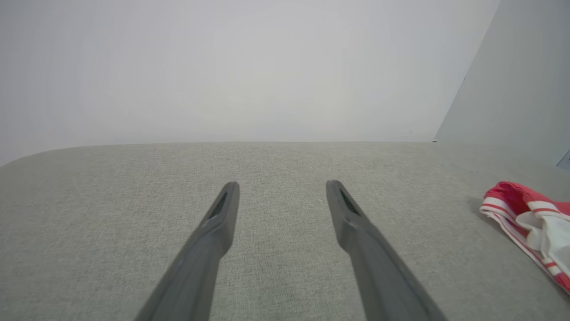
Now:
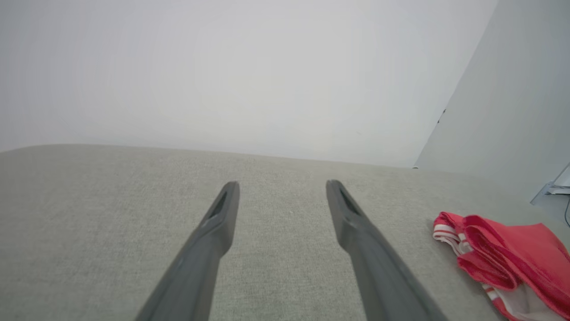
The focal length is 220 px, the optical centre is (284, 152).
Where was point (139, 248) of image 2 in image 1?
[164, 255]
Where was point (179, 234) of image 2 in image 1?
hidden
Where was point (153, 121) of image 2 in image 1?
[159, 116]
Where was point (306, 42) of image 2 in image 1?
[313, 14]
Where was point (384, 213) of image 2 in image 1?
[420, 193]
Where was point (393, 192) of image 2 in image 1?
[424, 170]
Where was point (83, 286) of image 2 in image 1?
[108, 303]
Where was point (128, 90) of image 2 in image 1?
[130, 85]
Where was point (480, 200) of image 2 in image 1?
[515, 171]
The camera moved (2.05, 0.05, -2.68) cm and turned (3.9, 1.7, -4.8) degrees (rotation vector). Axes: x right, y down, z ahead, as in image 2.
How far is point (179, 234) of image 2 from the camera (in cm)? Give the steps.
Match in image 1: hidden, so can't triangulate
Depth by eye ≈ 23.0 cm
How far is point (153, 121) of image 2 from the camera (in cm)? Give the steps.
Match in image 1: (159, 116)
Lens distortion: small
Corrected for the turn = (159, 116) rotated by (-3.9, -1.7, 4.8) degrees = (154, 120)
Disparity in x = 154 − 153 = 1 px, too small to triangulate
Depth by eye ≈ 52.8 cm
